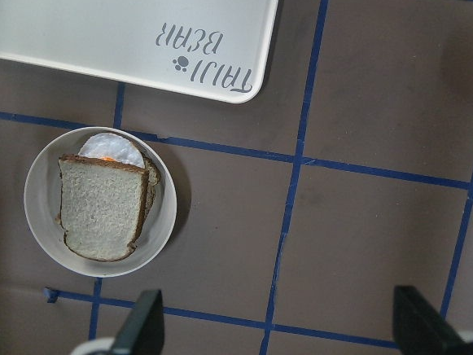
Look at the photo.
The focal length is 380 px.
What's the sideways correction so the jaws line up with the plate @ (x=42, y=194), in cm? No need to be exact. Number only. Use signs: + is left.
29
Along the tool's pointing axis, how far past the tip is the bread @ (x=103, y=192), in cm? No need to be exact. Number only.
31
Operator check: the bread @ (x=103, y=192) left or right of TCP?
left
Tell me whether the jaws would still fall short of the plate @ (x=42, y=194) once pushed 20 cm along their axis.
Yes
